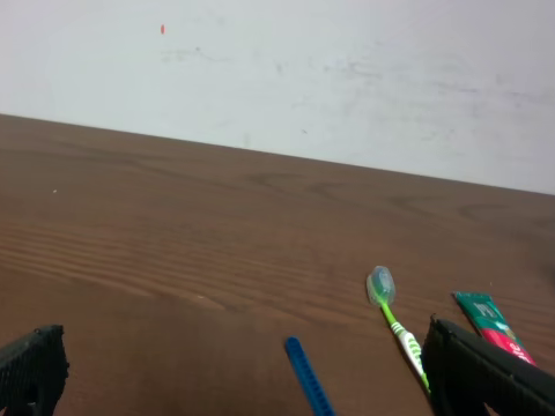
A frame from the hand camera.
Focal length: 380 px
How much farther forward along the approach axis is the toothbrush at (379, 282) than the fingertips?
[a] 42.7 centimetres
[b] 20.8 centimetres
Answer:
[b]
so is the toothbrush at (379, 282) left of the tool tip or what
[a] No
[b] Yes
Answer:
[a]
Left of the end effector or right of it, where's the toothpaste at (478, 304)?
[a] right
[b] left
Answer:
[a]
How much distance separates the camera from the toothpaste at (478, 304)?
[a] 20.2 centimetres
[b] 34.6 centimetres
Answer:
[b]
